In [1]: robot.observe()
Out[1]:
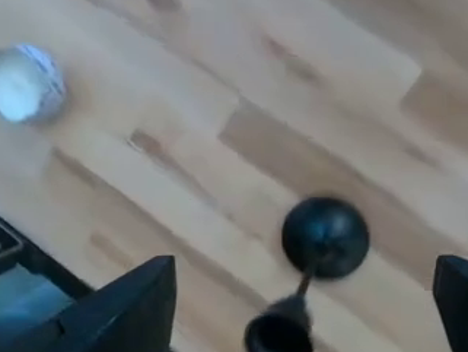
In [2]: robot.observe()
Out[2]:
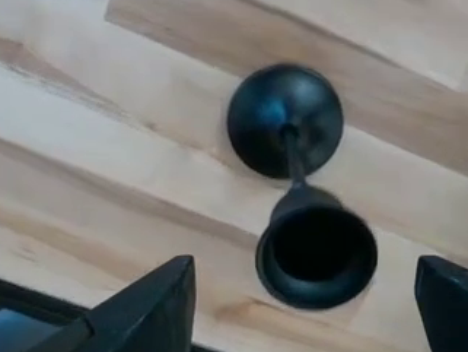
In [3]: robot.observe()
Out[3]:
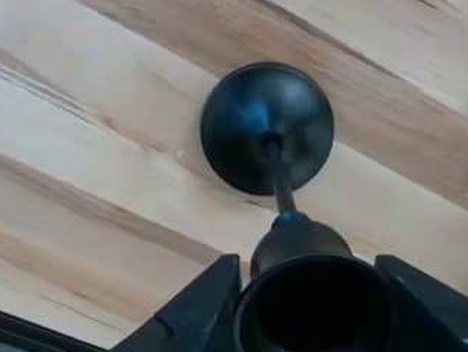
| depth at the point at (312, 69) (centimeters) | 24.0 |
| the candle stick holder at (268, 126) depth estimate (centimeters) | 23.0 |
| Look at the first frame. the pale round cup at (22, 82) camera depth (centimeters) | 39.8 |
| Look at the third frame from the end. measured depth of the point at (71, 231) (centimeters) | 44.0 |
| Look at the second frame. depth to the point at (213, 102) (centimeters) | 28.3 |
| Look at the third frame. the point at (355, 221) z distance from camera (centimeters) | 27.0 |
